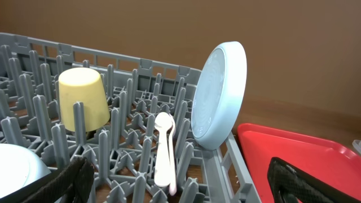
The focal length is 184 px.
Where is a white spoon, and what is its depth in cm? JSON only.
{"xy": [164, 148], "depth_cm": 29.2}
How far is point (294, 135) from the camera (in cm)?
45.1
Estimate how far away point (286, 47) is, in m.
0.561
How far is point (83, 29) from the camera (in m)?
0.552
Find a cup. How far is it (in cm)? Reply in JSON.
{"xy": [83, 100], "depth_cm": 26.2}
